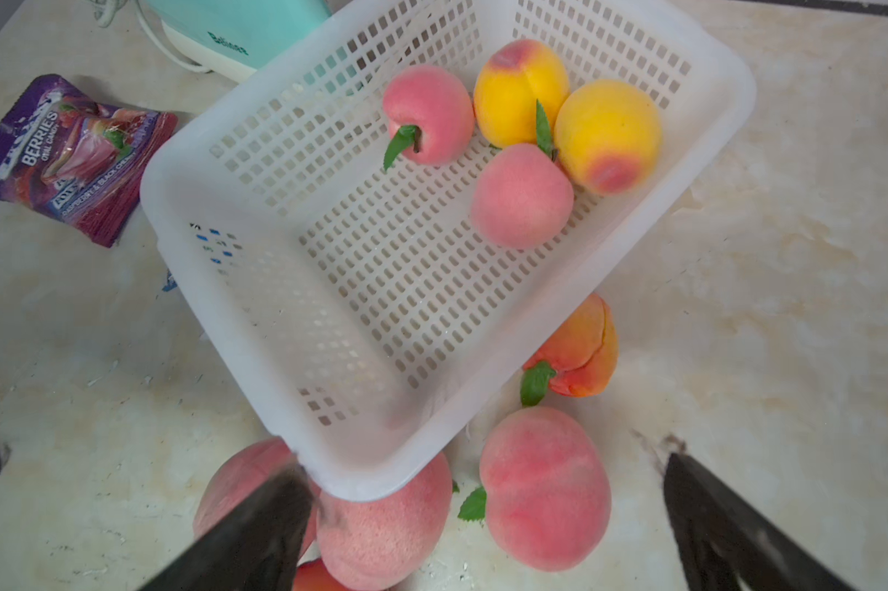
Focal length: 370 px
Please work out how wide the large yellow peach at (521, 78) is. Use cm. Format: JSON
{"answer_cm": 7.0}
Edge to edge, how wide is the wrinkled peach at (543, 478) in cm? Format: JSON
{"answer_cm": 7.1}
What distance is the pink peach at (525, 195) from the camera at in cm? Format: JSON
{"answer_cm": 26.4}
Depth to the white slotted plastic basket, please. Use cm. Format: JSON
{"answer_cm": 31.0}
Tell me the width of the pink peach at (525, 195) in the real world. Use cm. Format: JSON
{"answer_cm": 7.4}
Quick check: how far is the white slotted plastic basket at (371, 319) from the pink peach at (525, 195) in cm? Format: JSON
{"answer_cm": 15.9}
